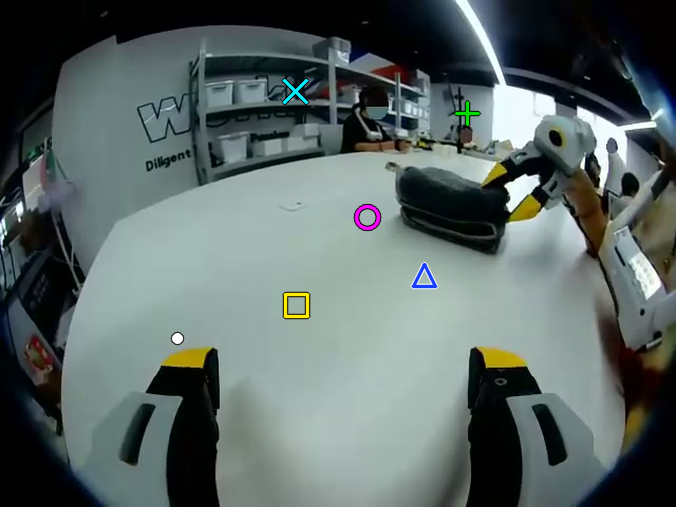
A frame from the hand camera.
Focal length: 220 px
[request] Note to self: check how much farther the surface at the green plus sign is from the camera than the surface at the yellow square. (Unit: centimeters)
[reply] 398
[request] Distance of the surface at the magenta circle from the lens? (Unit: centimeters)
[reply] 37
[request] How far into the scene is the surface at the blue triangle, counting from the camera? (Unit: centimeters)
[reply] 22
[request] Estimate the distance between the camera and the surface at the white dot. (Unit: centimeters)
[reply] 15
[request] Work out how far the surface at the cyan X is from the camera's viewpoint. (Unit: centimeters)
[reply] 238
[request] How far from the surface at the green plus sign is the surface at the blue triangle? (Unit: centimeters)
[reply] 613
